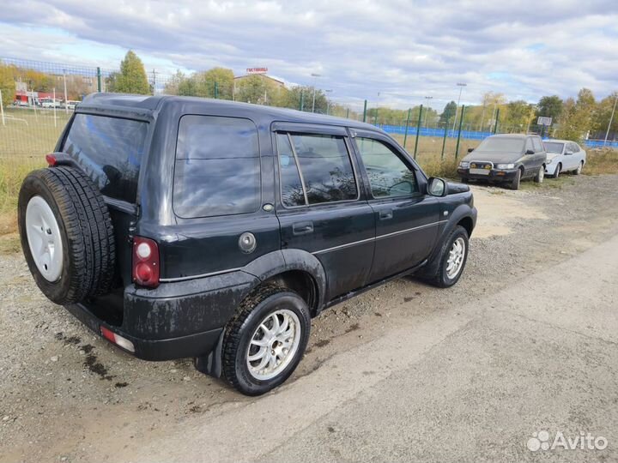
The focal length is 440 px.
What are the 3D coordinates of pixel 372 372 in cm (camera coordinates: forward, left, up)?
(333, -48, -107)

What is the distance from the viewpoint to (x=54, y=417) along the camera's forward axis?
2.65 meters

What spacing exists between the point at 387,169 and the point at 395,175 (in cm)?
10

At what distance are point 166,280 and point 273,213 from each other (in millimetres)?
810

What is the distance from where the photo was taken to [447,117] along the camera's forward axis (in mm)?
17547

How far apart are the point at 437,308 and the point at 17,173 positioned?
714cm

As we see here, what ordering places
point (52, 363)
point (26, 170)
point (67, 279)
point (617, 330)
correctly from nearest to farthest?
point (67, 279) < point (52, 363) < point (617, 330) < point (26, 170)

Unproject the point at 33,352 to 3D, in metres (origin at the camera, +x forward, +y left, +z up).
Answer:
(3.31, 2.07, -0.91)

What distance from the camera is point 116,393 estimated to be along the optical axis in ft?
9.64

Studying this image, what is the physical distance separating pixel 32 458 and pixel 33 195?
148 centimetres

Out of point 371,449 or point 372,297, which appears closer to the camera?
point 371,449

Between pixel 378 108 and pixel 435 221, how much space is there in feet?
43.6

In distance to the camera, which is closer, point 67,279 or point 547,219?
point 67,279

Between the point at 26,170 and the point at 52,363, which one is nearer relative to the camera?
the point at 52,363

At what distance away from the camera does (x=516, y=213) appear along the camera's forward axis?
1044cm

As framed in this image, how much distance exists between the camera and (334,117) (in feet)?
12.1

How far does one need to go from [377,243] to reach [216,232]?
5.35 ft

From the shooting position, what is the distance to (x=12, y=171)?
754 centimetres

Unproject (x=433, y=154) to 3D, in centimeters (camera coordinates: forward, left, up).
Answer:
(1708, -483, 297)

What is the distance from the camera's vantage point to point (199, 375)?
3215 mm

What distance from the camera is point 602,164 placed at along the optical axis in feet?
80.6

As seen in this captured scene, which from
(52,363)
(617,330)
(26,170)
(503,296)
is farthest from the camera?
(26,170)

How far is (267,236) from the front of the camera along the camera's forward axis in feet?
9.13
